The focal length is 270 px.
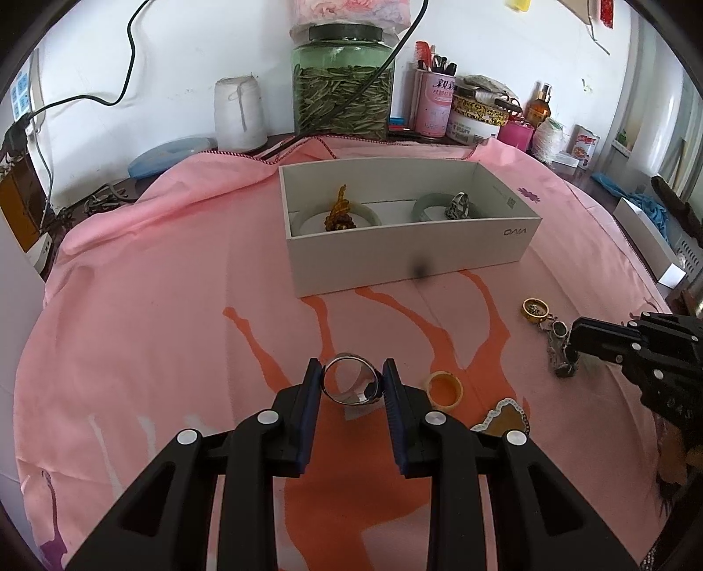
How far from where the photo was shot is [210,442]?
6.9 cm

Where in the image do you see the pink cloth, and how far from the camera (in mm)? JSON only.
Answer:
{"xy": [175, 272], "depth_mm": 173}

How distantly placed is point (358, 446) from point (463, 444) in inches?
2.46

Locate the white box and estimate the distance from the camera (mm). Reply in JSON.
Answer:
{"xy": [408, 259], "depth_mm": 162}

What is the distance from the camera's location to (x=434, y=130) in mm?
365

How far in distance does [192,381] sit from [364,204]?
0.191 metres

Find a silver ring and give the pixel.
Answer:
(349, 382)

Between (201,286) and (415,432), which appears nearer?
(415,432)

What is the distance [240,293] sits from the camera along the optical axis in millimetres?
165

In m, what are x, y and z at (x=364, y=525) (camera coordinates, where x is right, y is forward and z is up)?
(0.006, 0.088, -0.100)

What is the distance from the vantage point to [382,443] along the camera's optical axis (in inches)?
4.47

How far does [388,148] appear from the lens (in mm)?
288

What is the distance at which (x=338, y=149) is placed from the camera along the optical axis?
0.884ft

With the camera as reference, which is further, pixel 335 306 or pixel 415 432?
pixel 335 306

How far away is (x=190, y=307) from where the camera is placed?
15.5cm

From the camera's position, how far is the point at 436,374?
0.433 feet

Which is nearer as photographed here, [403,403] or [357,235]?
[403,403]

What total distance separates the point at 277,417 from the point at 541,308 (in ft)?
0.611

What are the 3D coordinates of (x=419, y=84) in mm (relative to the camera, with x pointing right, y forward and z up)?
(105, 314, 334)

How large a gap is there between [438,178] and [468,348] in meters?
0.159
